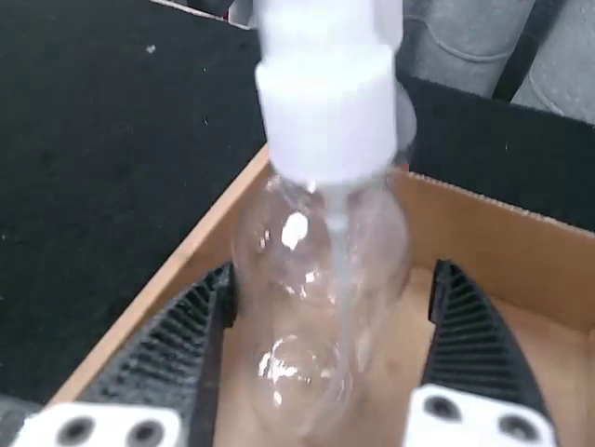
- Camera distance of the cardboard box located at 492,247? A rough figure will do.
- 0.17 m
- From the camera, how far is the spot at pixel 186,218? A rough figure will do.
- 0.21 m
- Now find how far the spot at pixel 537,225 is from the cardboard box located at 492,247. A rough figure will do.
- 0.02 m
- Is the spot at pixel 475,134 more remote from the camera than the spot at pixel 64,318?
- yes
